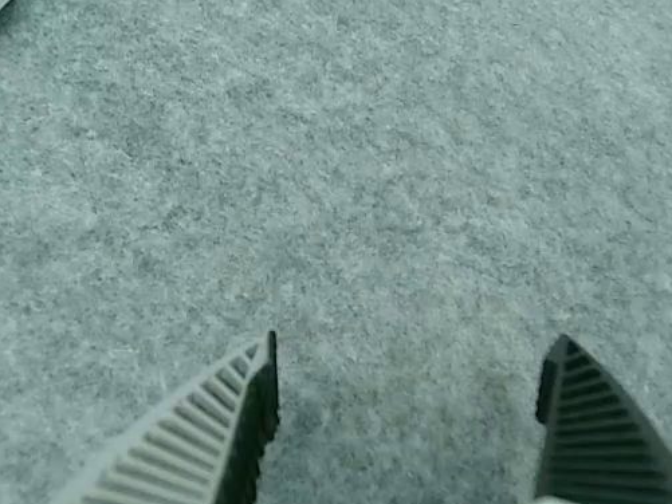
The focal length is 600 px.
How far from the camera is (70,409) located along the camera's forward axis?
0.161 m

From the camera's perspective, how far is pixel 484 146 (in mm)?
259

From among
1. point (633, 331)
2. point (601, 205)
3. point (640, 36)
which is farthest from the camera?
point (640, 36)

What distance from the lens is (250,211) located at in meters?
0.206

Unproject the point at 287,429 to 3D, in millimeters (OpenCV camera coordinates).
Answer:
(-14, 52, 178)

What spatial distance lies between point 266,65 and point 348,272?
91 mm

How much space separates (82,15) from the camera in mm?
218

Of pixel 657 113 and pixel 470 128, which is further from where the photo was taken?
pixel 657 113

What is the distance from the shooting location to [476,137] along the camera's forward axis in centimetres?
25.9

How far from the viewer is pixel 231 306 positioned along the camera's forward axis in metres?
0.189

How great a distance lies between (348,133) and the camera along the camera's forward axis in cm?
23.6

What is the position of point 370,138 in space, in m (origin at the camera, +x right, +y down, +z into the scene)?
(0.014, -0.045, 0.238)

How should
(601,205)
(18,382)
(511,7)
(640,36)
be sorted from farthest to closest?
(640,36) > (511,7) > (601,205) > (18,382)

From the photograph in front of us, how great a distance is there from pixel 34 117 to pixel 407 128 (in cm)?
13.7

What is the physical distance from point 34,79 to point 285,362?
12.5 centimetres

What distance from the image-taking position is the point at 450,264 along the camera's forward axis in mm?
225

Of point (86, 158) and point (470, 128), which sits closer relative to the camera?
point (86, 158)

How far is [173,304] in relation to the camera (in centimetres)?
18.4

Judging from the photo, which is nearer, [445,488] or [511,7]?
[445,488]

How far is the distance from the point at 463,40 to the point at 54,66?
17.9 centimetres

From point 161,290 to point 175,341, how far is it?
0.017 m

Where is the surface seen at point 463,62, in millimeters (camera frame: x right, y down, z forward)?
(59, -87, 278)

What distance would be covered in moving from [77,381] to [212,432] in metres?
0.084
